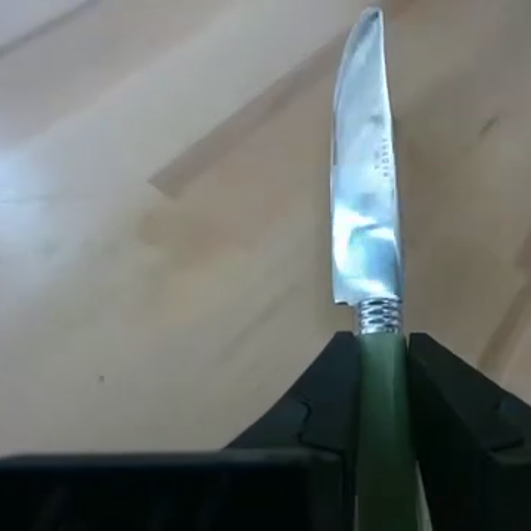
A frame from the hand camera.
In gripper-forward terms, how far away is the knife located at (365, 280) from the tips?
11 mm more.
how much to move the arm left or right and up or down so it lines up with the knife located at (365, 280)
Shift 4 mm to the left and 14 mm up.
